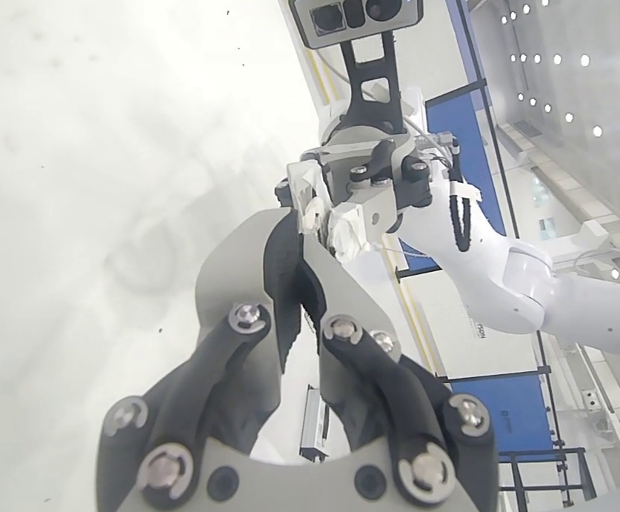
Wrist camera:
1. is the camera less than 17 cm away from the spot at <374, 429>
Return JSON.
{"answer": true}
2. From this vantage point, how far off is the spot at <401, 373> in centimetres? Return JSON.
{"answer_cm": 8.1}
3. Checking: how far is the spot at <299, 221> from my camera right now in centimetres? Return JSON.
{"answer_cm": 13.5}
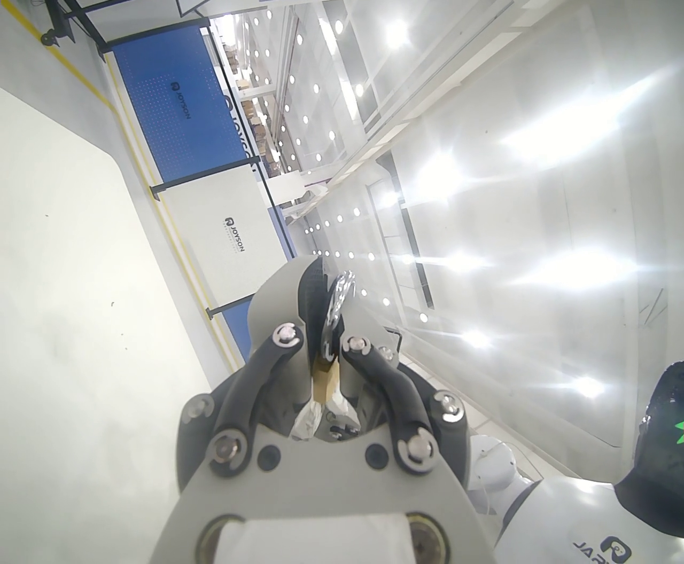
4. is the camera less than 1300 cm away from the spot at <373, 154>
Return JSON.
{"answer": true}
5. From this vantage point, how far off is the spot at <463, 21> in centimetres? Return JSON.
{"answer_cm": 311.4}
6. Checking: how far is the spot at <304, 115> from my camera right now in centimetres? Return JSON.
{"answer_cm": 658.6}
